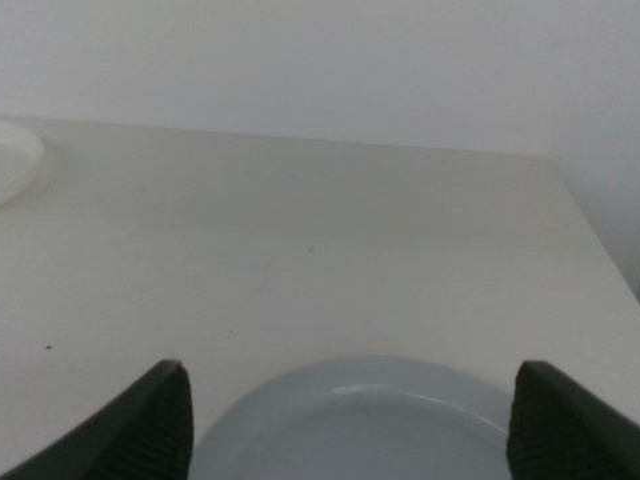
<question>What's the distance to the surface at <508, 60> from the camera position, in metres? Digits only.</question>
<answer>0.592</answer>
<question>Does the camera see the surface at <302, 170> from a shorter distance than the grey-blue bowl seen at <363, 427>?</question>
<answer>No.</answer>
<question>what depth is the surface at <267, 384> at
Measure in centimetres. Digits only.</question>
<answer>29.9</answer>
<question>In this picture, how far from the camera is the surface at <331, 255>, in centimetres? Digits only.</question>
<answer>45.0</answer>
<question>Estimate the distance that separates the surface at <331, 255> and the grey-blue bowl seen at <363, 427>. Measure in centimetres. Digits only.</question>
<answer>17.2</answer>
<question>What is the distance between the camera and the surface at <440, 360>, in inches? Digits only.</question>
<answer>13.9</answer>
